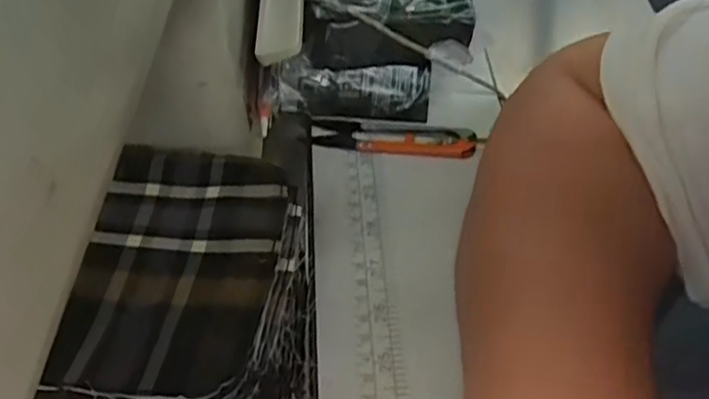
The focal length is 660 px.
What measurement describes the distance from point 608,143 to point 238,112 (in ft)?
0.60

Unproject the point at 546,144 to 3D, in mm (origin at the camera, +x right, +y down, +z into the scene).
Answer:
(77, -22, 265)

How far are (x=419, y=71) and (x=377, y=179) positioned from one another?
67mm

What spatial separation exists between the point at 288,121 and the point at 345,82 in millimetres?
40

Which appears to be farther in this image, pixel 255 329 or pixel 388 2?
pixel 388 2

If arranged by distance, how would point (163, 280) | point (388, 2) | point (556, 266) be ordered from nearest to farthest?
point (556, 266) < point (163, 280) < point (388, 2)

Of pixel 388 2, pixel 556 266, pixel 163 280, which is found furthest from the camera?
pixel 388 2

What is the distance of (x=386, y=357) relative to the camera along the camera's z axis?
0.30 m

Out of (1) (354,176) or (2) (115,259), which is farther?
(1) (354,176)

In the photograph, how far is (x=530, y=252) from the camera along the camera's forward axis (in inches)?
10.15

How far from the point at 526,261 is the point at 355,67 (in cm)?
16.5

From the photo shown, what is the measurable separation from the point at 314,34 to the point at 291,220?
0.12 metres

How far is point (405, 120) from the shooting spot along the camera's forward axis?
14.94 inches

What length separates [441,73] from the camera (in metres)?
0.37

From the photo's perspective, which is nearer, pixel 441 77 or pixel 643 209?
pixel 643 209

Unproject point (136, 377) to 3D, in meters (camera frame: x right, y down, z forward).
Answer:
(-0.080, 0.065, 0.242)

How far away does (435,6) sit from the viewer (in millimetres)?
357

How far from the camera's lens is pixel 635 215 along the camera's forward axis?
0.25 metres

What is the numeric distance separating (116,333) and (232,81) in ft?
0.45

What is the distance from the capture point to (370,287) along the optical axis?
0.32m

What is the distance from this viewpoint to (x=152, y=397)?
236 millimetres

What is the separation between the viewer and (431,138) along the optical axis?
0.37 m

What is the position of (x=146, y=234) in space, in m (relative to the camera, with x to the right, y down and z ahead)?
(-0.090, 0.015, 0.286)
